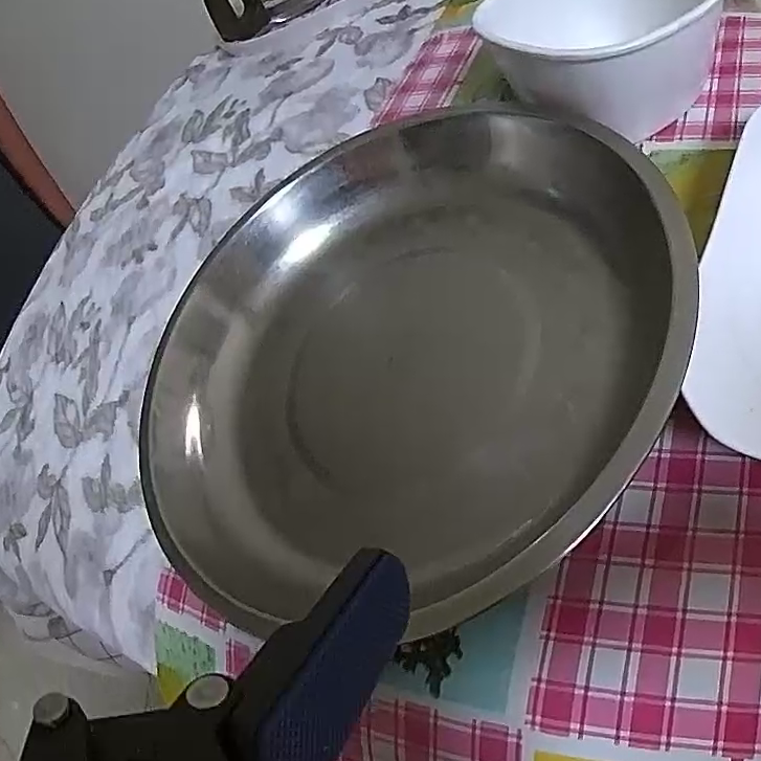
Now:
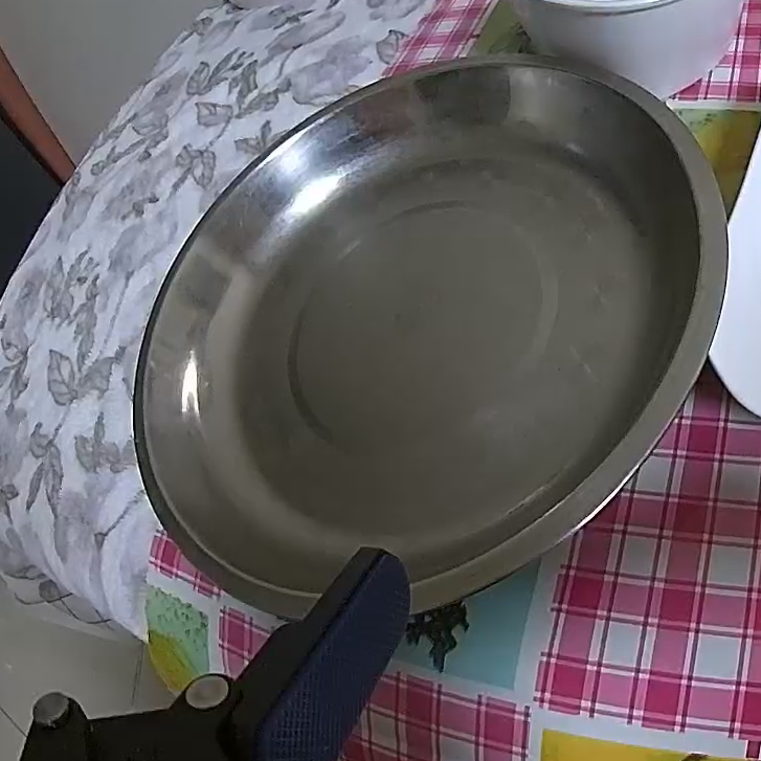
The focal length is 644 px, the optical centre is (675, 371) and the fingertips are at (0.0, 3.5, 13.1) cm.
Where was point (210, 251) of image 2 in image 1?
[209, 299]
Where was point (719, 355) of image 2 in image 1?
[692, 391]
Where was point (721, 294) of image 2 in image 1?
[693, 330]
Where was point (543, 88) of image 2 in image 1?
[522, 135]
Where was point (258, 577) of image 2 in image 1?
[261, 609]
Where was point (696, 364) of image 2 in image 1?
[670, 398]
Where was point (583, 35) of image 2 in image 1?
[560, 82]
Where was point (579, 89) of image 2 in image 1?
[556, 135]
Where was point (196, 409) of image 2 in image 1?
[199, 451]
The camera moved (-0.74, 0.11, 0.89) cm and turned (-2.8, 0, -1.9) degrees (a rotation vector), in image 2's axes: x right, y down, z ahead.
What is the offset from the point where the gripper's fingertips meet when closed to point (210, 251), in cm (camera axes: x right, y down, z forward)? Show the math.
In image 1: (209, 299)
Lens distortion: too large to triangulate
Depth by eye ≈ 22.3 cm
Right of the camera ≈ -20.2 cm
Down from the camera ≈ -5.2 cm
Offset = (right, down, depth) − fingertips = (-20.2, -5.2, 22.3) − (0.0, 3.5, 13.1) = (-20.2, -8.7, 9.2) cm
Would the fingertips close on that exact spot? no
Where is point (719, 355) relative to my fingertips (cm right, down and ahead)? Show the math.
In image 1: (692, 391)
Lens distortion: small
Without the rotation = (692, 391) rotated by (2.8, 0, 1.9) degrees = (692, 360)
Shift in x = 692 − 719 = -27 px
Pixels from centre = 692 − 675 = 17 px
Depth = (focal length × move right − pixels from centre × move ahead) ÷ shift = (644 × (-0.74) − 17 × 0.89) ÷ (-27) = (-476.56 − 15.13) ÷ (-27) = -491.69 ÷ (-27) = 18.2 cm
Right of the camera = (x − centre x) × depth ÷ focal length = (719 − 675) × 18.2 ÷ 644 = 1.2 cm
Down from the camera = (y − centre y) × depth ÷ focal length = (355 − 371) × 18.2 ÷ 644 = -0.5 cm
Offset = (right, down, depth) − fingertips = (1.2, -0.5, 18.2) − (0.0, 3.5, 13.1) = (1.2, -4.0, 5.1) cm
Would the fingertips close on that exact spot? no
